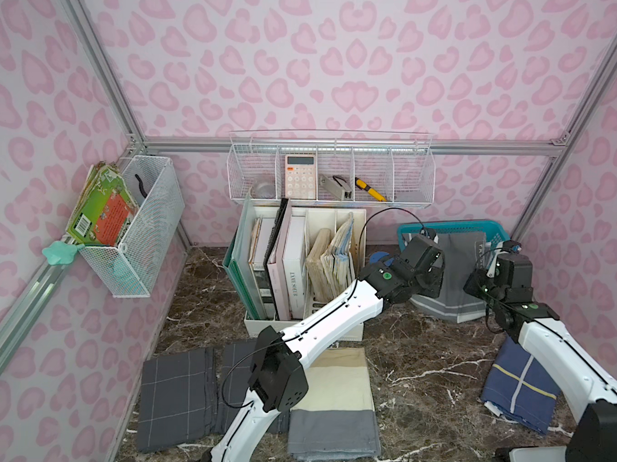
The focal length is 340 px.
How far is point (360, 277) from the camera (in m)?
0.612
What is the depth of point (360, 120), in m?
0.944
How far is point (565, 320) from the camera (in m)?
1.015
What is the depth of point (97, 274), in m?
0.755
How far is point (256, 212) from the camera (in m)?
0.965
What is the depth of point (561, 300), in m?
1.045
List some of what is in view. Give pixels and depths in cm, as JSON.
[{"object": "cream and grey folded pillowcase", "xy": [336, 421], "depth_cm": 83.0}, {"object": "pink calculator", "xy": [301, 182], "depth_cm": 96.6}, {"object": "white book", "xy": [294, 259], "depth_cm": 83.3}, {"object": "green folder", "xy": [236, 265], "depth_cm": 77.1}, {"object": "yellow utility knife", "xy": [373, 192], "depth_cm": 99.6}, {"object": "white file organizer", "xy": [305, 256], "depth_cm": 93.3}]
